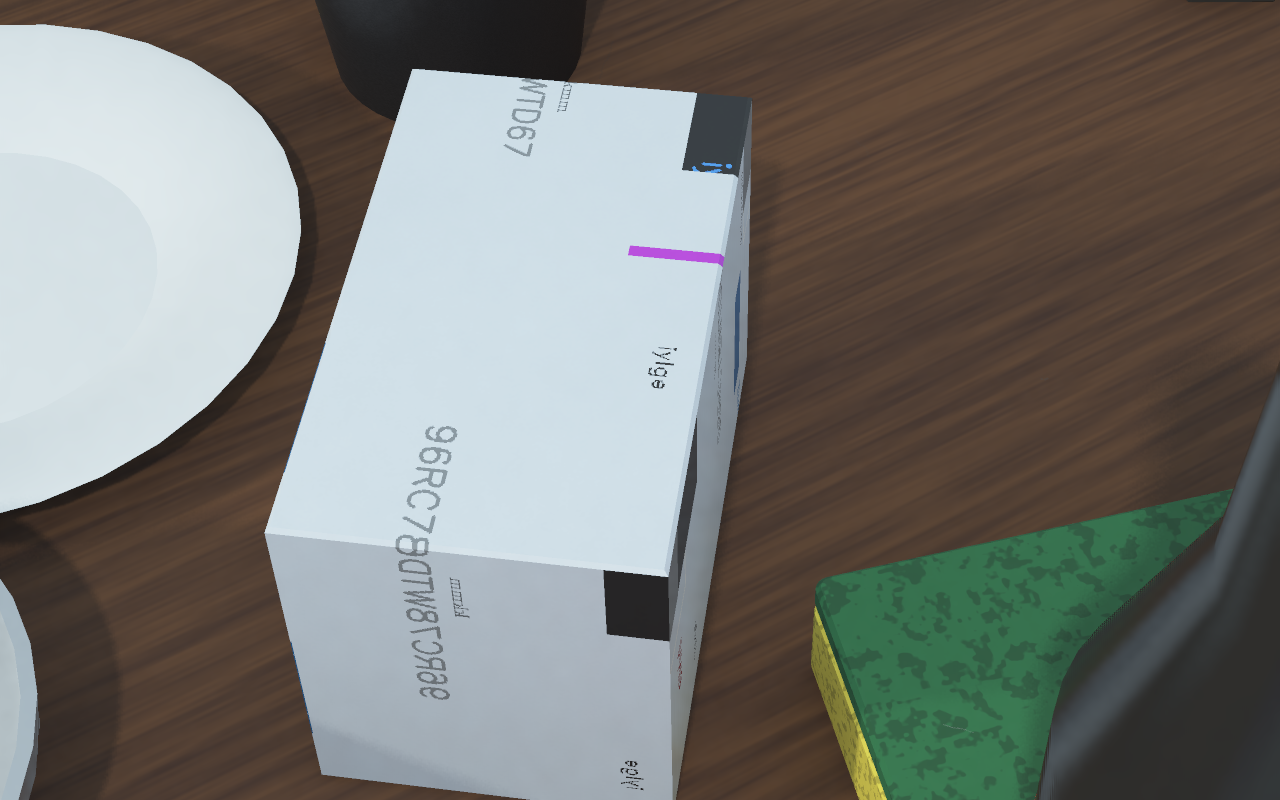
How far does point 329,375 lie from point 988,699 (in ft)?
0.446

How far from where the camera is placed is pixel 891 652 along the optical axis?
44.0 cm

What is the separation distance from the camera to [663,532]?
1.295ft

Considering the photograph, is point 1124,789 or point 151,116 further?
point 151,116

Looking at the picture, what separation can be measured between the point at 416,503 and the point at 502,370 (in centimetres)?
3.3

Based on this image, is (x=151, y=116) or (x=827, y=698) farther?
(x=151, y=116)

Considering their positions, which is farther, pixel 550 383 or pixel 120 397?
pixel 120 397

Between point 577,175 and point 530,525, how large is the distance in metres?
0.086

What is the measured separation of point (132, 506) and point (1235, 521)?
301 millimetres

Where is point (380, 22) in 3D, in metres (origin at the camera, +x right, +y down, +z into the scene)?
(-0.061, -0.089, 0.550)

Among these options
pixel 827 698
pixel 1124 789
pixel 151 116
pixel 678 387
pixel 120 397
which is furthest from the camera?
pixel 151 116

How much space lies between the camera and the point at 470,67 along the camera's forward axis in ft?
1.837

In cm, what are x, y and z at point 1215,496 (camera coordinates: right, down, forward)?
(11.5, 1.9, 46.3)

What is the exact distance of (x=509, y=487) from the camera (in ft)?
1.319

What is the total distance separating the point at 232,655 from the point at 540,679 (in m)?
0.087

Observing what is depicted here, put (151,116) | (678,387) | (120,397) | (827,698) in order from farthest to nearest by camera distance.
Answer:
(151,116) > (120,397) > (827,698) > (678,387)

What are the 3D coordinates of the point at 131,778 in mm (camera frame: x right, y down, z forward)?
(-100, 75, 459)

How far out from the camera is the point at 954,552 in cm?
45.5

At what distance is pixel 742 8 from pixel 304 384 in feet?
0.538

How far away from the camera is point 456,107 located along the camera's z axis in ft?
1.527

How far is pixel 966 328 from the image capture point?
1.744ft

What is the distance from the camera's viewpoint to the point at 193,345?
1.696 ft

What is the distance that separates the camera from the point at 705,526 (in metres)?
0.457
